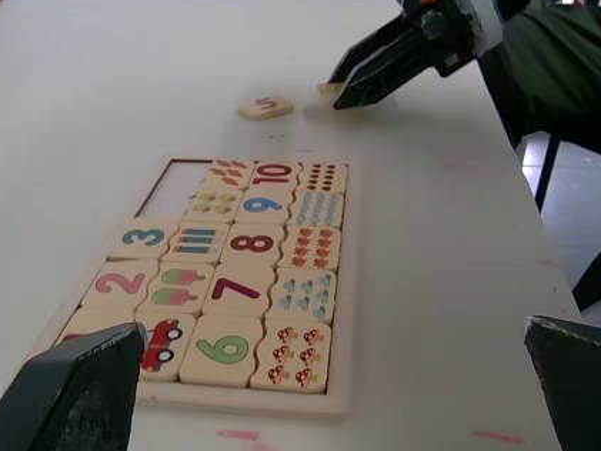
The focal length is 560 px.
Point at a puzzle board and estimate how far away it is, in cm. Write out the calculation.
Pixel: (231, 263)
Edges: (86, 274), (356, 291)
Apparent size = sqrt((356 - 86)^2 + (291 - 274)^2) = 271 px
Real size: about 12.6 cm
Distance from the camera = focal length * real size / apparent size = 560 * 12.6 / 271 = 26.0 cm
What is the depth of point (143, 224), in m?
0.30
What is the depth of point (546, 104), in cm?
86.3
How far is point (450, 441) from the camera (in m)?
0.19
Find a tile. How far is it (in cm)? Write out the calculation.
Pixel: (219, 358)
Edges: (190, 348), (253, 352)
Apparent size = sqrt((253 - 190)^2 + (352 - 348)^2) = 63 px
Real size: about 2.5 cm
Distance from the camera = focal length * real size / apparent size = 560 * 2.5 / 63 = 22.2 cm
